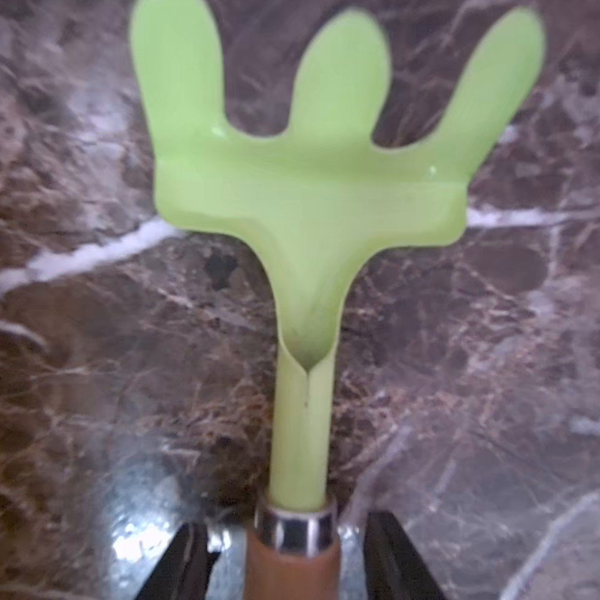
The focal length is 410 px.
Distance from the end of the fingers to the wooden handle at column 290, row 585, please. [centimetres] 0.7 cm
